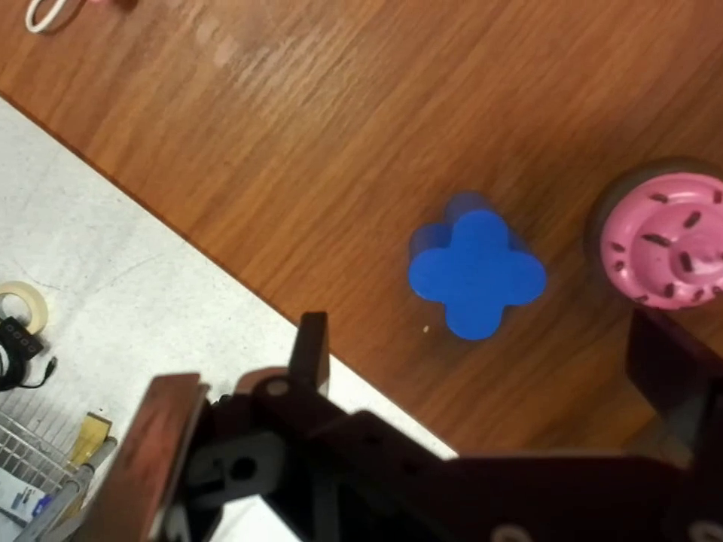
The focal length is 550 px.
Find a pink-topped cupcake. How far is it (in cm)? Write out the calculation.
Pixel: (679, 241)
Opposite edges: (648, 177), (703, 303)
Span in the image = sqrt((703 - 648)**2 + (303 - 177)**2) = 137 px
Physical span ~ 4.0 cm
Distance from the camera = focal length * physical span / span in the image = 550 * 4.0 / 137 = 16.1 cm
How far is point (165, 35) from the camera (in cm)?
19.7
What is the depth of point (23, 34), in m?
0.20
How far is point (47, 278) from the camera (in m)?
1.02
